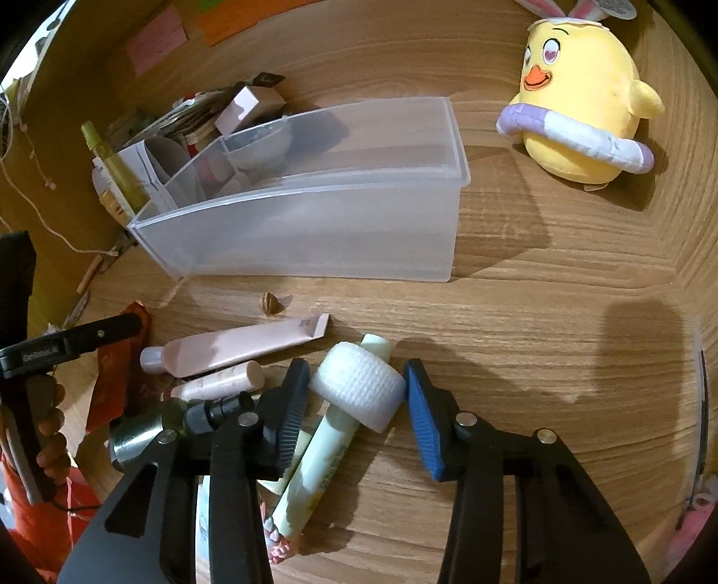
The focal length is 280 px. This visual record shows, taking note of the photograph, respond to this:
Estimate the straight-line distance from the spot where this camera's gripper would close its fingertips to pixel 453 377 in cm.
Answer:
4.9

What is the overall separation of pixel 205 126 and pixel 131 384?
31.8 centimetres

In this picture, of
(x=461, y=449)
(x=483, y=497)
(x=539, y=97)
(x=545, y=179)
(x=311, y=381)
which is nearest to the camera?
(x=483, y=497)

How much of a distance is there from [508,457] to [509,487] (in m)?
0.06

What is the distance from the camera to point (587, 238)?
0.16 m

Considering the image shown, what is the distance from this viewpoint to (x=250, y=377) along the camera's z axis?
0.13 meters

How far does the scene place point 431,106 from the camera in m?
0.20

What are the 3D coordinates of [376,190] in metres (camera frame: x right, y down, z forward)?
(0.010, -0.048, 0.118)

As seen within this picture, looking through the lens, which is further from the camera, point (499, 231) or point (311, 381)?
point (499, 231)

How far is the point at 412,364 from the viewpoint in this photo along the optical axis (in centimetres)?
11.2

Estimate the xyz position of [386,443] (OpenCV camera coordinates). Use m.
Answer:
(0.015, 0.069, 0.118)

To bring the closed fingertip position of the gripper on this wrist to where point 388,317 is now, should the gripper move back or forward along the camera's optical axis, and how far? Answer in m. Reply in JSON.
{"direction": "forward", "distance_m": 0.031}

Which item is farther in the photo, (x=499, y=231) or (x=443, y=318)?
(x=499, y=231)

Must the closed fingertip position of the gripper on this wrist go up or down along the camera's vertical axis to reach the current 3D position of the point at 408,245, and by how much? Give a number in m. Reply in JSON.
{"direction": "up", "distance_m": 0.065}

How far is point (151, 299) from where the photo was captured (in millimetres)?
232

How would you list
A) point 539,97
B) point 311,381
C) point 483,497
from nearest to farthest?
point 483,497 → point 311,381 → point 539,97

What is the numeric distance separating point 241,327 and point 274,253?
0.05 meters

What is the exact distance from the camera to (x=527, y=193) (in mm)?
199

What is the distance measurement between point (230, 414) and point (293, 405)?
0.169 ft

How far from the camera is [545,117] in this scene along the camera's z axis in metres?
0.14

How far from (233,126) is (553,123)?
348 millimetres

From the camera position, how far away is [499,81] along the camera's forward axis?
225 mm

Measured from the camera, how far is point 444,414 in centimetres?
8.0

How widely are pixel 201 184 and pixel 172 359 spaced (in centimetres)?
19.1

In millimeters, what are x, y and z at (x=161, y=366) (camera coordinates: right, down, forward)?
(-135, 48, 156)

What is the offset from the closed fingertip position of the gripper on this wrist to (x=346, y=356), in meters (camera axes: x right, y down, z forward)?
(-0.004, -0.013, -0.019)
